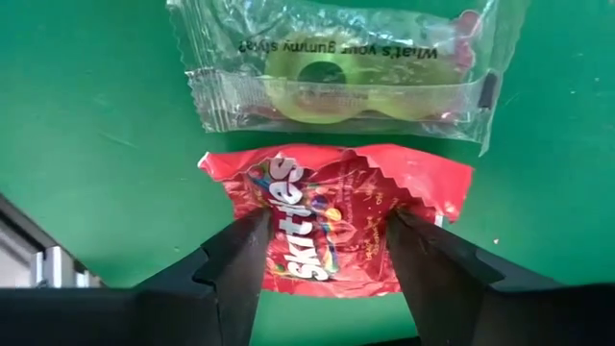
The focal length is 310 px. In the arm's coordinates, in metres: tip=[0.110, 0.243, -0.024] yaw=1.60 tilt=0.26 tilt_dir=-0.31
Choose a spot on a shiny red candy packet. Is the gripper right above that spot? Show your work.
Shiny red candy packet: at (331, 229)
Spot straight below the gripper: (337, 225)
Error right in the image ≈ -0.002 m
Error up in the image ≈ 0.003 m
Image right, in the arm's axes = (cos(yaw), sin(yaw)) = (cos(1.60), sin(1.60)) = (-0.029, 1.000)
Image up, in the arm's axes = (-sin(yaw), cos(yaw)) = (-1.000, -0.029)
Move = error right × image right + error up × image up = -0.002 × (-0.029, 1.000) + 0.003 × (-1.000, -0.029) = (-0.003, -0.002) m
Target = tip + move = (0.110, 0.243) + (-0.003, -0.002) = (0.107, 0.241) m
Distance to move = √((-0.003)² + (-0.002)²) = 0.004 m
Lined up (within 0.02 m)? 0.004 < 0.02, so yes
